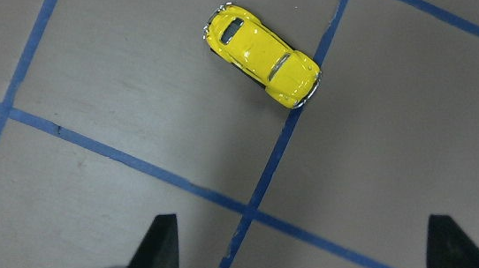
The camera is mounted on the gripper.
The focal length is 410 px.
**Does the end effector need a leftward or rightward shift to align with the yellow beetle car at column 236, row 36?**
left

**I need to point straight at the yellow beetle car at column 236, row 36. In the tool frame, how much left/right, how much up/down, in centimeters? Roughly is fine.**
4cm to the left; 7cm up

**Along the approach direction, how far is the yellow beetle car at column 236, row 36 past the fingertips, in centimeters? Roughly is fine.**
19cm

